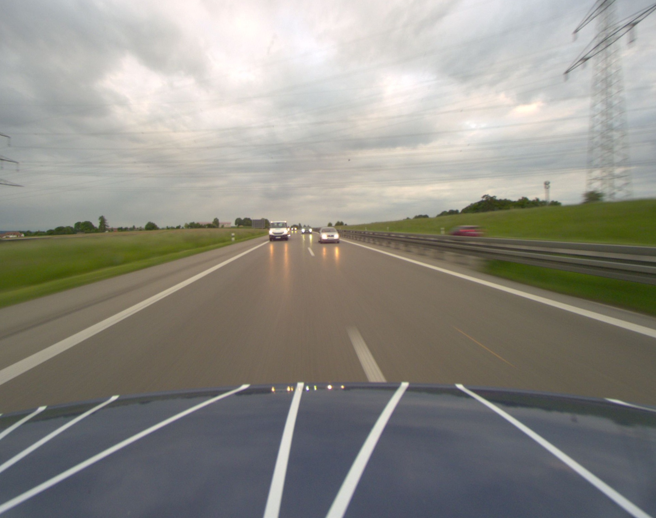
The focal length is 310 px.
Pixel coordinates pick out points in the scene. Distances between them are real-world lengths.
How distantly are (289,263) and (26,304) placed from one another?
8.46 meters

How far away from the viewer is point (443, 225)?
57.4m

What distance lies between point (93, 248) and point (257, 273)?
34.2ft

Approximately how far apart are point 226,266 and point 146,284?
387 cm

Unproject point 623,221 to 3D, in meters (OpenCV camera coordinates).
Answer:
(24.98, -3.41, 28.69)

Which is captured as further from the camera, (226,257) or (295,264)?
(226,257)

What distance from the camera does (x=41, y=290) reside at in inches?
322

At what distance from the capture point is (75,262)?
39.1ft

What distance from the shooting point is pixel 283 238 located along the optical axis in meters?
33.5

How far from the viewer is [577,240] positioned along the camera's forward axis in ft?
84.0

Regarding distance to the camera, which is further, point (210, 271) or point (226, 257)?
point (226, 257)

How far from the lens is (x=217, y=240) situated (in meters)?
30.8

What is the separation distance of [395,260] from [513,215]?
133 ft

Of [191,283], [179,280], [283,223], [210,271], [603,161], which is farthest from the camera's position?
[603,161]

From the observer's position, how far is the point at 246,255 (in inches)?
685

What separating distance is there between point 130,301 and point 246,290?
2703mm

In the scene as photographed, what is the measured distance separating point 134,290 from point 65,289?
1993mm

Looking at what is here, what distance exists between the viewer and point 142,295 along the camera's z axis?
25.0 feet

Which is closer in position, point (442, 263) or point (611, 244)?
point (442, 263)

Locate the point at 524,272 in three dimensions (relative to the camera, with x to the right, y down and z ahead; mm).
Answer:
(5433, 342, 9306)

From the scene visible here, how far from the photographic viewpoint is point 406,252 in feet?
60.8

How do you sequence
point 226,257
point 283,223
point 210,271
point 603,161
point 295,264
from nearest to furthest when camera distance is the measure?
point 210,271, point 295,264, point 226,257, point 283,223, point 603,161

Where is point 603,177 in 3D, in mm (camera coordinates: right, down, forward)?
(46366, -14101, 55888)
